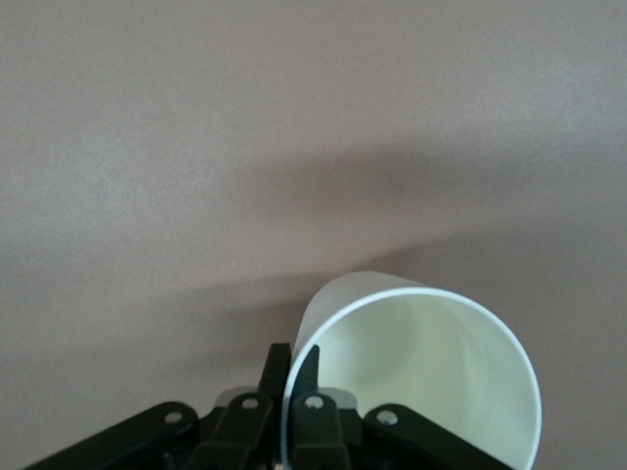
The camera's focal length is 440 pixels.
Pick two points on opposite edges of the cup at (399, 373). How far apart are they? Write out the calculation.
Actual size ≈ 7.2 cm
Endpoints: (288, 374), (534, 373)
Size in pixels = √((534 - 288)² + (374 - 373)²) = 246 px
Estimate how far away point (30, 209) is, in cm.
21.1
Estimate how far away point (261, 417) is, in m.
0.11
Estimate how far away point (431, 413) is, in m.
0.18
